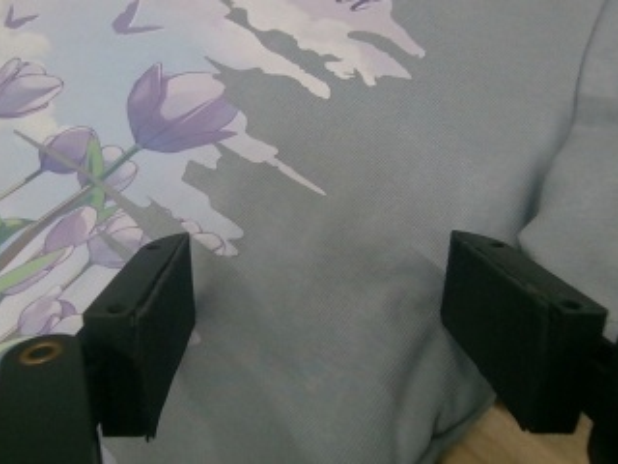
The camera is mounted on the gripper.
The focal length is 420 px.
How far is the spot at (412, 279) from me, looking through this camera in inches? Answer: Approx. 4.3 inches
How far is the spot at (582, 399) from me, looking through this camera in inches? Answer: Approx. 2.6 inches
How far is the spot at (97, 377) from me, looking through this camera in inches? Answer: Approx. 2.3 inches
How far is the spot at (184, 300) from me, looking through this camera in inches? Answer: Approx. 3.2 inches
How far is the spot at (506, 347) from me, looking through this camera in inches? Answer: Approx. 2.9 inches
How far is the spot at (333, 213) from me, looking through this camera in inches? Answer: Approx. 4.5 inches
How far apart are the spot at (582, 399) and the spot at (219, 188) in real space, point to point in inches? Answer: Approx. 3.6 inches
